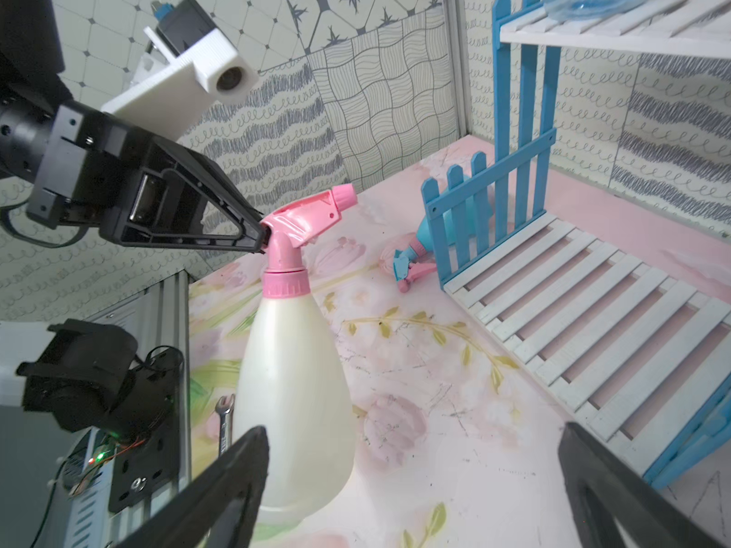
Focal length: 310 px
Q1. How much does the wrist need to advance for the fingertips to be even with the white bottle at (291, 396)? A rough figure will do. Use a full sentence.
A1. Depth-wise, along the approach, the white bottle at (291, 396) lies in front of the fingers by 3 in.

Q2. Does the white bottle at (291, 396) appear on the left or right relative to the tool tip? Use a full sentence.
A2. The lateral correction needed for the white bottle at (291, 396) is to the left.

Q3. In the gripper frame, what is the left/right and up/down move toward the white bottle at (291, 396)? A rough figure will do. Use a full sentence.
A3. To center the white bottle at (291, 396) on the tool axis, the gripper moves 3 in left and 3 in down.

